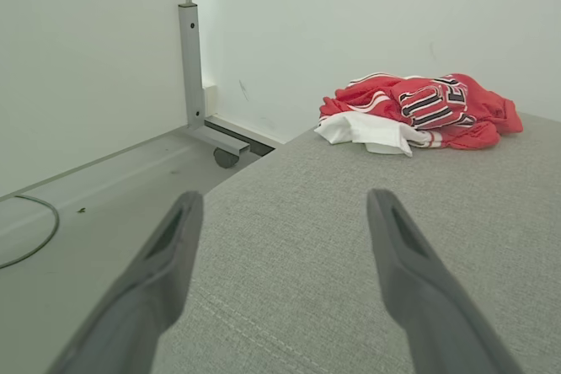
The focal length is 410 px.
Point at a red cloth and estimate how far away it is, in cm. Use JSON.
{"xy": [446, 107], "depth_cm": 39.1}
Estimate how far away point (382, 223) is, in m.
0.096
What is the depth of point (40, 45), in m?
0.720
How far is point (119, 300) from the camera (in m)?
0.074
